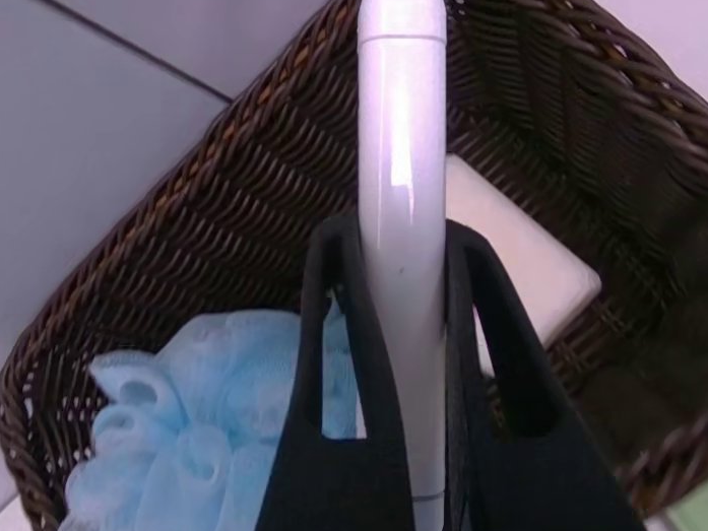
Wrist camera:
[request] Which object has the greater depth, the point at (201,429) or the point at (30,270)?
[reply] The point at (30,270) is further.
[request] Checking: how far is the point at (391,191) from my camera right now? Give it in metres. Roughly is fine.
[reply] Somewhere near 0.11 m.
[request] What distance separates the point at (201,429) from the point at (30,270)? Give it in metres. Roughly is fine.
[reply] I'd say 0.11 m.
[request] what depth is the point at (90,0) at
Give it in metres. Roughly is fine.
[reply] Somewhere near 0.20 m.
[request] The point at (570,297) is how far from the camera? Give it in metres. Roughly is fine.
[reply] That's 0.25 m.
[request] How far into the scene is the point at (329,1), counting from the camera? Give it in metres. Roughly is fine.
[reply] 0.25 m.
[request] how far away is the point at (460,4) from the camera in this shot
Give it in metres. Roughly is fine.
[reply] Close to 0.25 m.
